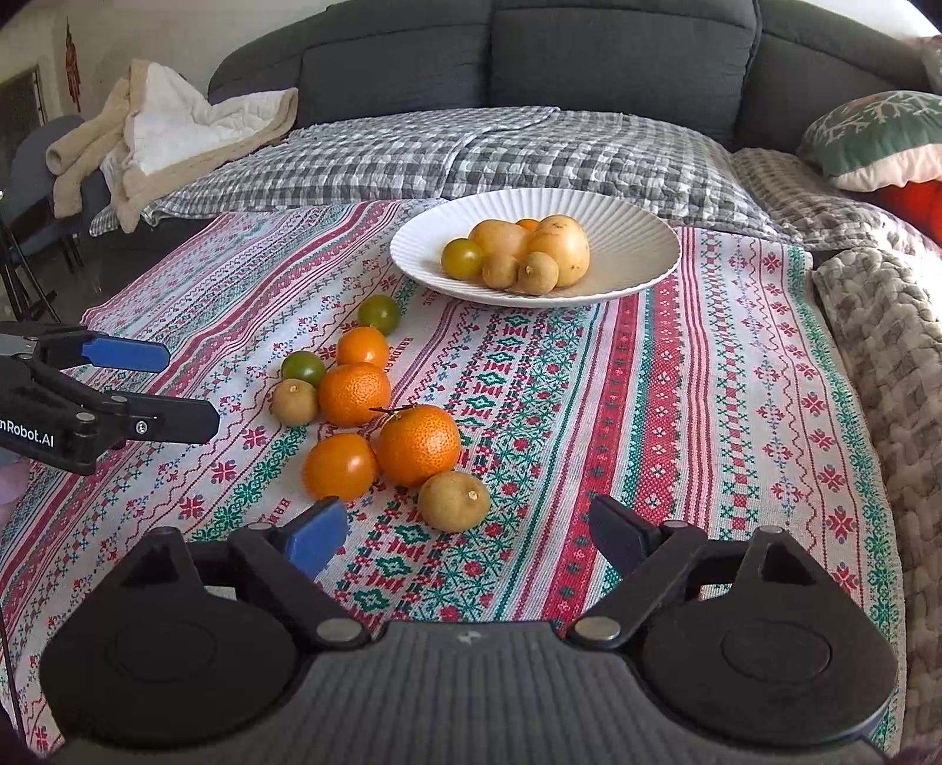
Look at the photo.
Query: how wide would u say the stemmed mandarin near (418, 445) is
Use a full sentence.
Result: The span of the stemmed mandarin near (418, 445) from edge to edge is 38 mm.
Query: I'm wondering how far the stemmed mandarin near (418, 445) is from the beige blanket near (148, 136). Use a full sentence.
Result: A string stretched from the beige blanket near (148, 136) to the stemmed mandarin near (418, 445) would measure 1366 mm.
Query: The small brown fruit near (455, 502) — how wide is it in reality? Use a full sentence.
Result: The small brown fruit near (455, 502) is roughly 29 mm across.
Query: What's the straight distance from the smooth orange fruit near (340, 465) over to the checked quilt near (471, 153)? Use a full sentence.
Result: A string stretched from the smooth orange fruit near (340, 465) to the checked quilt near (471, 153) would measure 427 mm.
